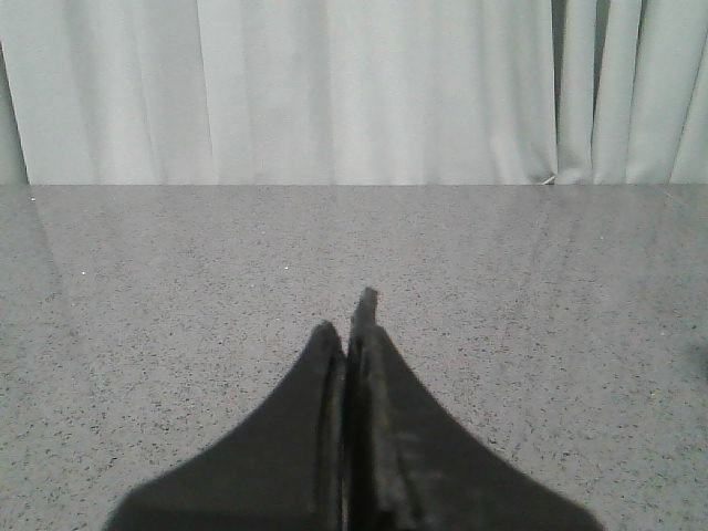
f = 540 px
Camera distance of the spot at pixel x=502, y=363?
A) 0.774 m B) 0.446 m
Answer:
B) 0.446 m
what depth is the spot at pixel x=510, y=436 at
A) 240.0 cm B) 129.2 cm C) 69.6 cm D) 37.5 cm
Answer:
D) 37.5 cm
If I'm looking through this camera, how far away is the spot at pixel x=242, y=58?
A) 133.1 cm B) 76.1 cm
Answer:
B) 76.1 cm
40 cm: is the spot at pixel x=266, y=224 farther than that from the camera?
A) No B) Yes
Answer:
B) Yes
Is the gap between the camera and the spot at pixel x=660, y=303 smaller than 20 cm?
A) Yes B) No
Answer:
B) No
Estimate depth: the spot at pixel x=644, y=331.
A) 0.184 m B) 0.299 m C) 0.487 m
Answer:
C) 0.487 m
